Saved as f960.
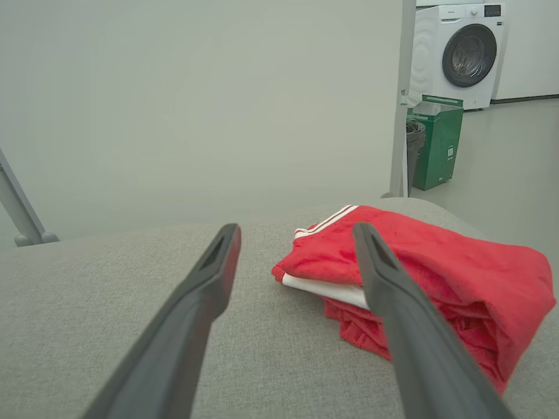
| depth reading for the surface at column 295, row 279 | 23.6 centimetres. |
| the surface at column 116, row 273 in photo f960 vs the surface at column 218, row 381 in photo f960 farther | The surface at column 116, row 273 in photo f960. |
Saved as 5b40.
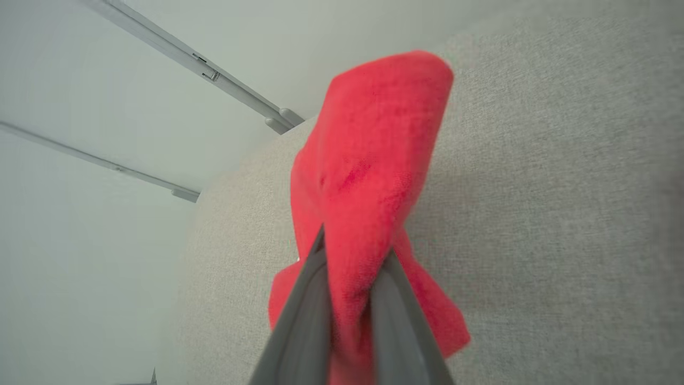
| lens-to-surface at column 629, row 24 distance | 13.7 centimetres. |
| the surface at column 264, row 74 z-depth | 65.5 centimetres. |
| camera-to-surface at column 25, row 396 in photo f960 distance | 20.9 centimetres. |
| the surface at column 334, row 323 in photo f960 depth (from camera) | 24.0 centimetres. |
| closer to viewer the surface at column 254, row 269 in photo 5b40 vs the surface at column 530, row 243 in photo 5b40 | The surface at column 530, row 243 in photo 5b40. |
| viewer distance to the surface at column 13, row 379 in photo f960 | 22.1 centimetres. |
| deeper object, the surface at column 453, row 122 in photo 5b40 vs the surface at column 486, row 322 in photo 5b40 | The surface at column 453, row 122 in photo 5b40. |
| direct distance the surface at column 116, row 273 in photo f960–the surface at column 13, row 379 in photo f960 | 12.3 centimetres. |
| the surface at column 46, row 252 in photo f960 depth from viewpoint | 37.9 centimetres. |
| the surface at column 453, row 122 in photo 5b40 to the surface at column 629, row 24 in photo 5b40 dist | 10.7 centimetres. |
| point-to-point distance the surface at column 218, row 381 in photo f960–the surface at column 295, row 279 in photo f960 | 9.3 centimetres. |
